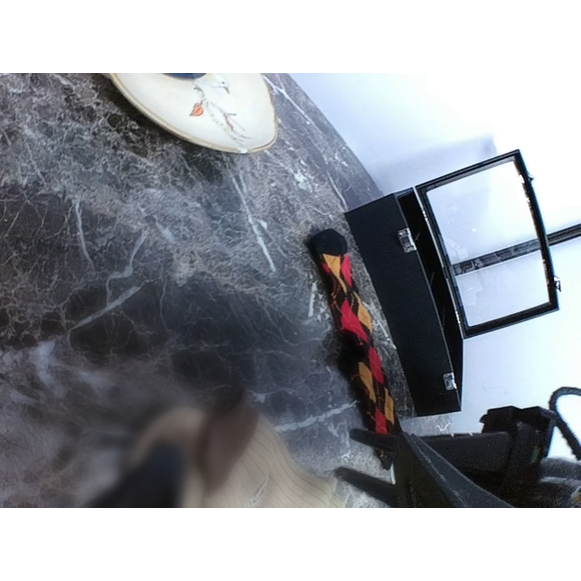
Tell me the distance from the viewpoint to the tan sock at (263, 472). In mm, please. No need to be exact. 166 mm
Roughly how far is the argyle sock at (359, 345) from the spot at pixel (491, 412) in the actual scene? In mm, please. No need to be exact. 150 mm
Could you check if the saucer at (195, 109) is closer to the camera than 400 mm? Yes
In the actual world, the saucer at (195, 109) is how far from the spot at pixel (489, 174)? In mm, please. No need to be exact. 575 mm
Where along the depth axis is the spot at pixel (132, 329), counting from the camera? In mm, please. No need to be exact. 143 mm
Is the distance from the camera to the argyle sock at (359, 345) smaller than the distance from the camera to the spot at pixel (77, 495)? No
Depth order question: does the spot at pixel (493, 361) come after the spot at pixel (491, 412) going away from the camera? Yes
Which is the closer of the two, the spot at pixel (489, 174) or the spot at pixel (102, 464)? The spot at pixel (102, 464)
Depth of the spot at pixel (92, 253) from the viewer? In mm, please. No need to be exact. 134 mm
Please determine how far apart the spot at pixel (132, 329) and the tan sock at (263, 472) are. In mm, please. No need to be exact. 113 mm
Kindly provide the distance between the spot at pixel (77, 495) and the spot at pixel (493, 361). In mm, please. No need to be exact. 977 mm
